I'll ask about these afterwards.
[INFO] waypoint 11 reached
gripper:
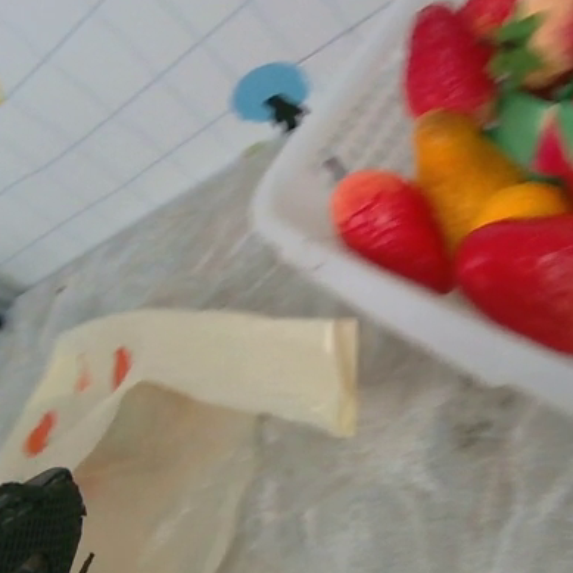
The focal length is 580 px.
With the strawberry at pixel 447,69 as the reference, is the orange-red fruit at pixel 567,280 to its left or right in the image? right
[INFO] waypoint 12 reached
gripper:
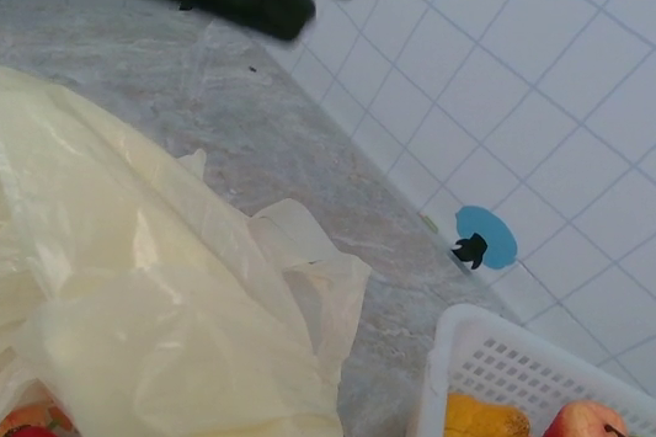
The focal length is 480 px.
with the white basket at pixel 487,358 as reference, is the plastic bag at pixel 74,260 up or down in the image up
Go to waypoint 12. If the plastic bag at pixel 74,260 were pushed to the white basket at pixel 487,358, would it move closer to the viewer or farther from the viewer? farther
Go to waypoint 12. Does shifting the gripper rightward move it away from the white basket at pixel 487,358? no
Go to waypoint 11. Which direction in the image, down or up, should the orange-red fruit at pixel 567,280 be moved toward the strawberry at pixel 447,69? up
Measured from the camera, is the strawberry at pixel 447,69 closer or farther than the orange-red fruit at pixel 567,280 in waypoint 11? farther
